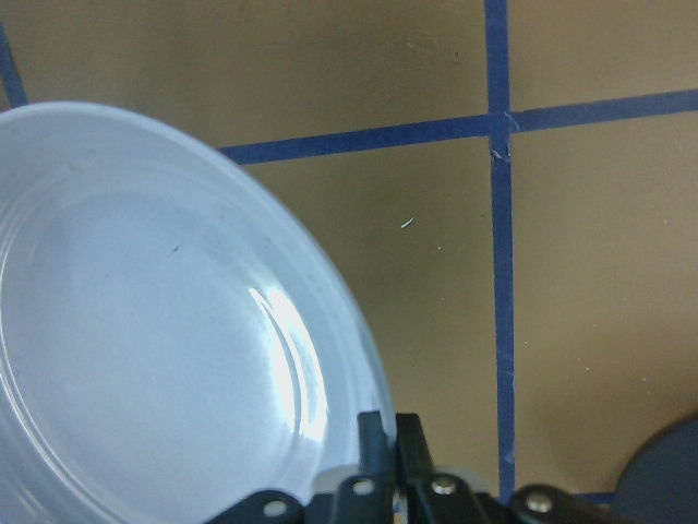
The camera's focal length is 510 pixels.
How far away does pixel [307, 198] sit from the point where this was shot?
10.4 in
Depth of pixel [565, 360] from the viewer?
11.2 in
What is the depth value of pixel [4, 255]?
7.1 in
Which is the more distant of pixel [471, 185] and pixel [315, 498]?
pixel [471, 185]
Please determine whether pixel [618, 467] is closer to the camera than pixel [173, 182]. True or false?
false
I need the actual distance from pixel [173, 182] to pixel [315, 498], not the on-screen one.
4.2 in
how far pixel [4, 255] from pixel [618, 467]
13.3 in
